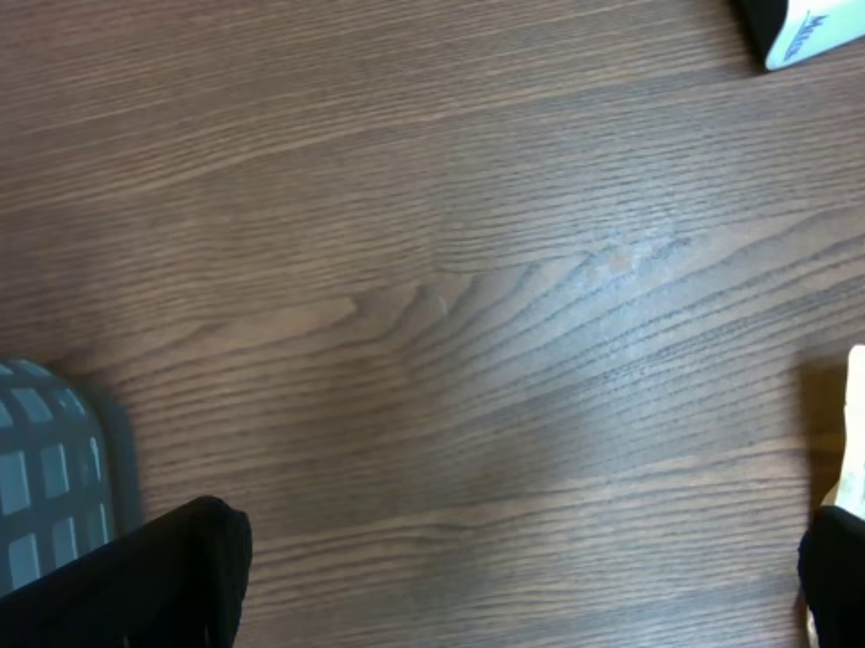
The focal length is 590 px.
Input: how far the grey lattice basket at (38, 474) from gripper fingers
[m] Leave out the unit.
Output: 0.237
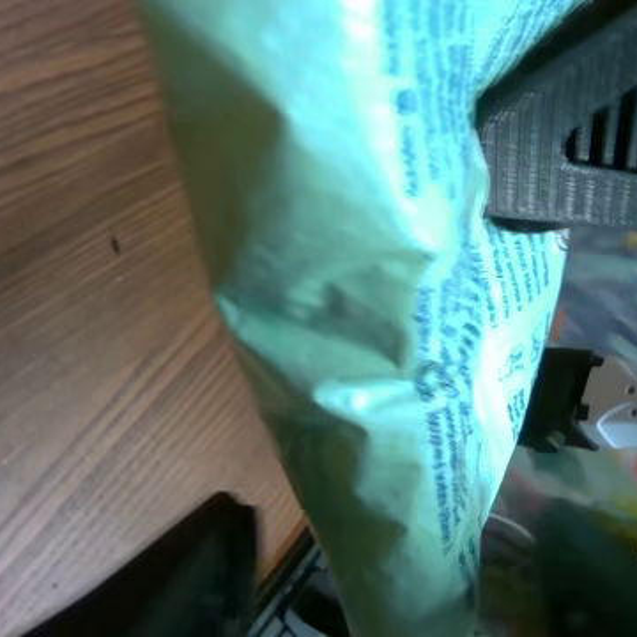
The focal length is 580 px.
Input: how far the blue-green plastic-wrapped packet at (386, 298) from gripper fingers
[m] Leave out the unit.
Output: 0.054
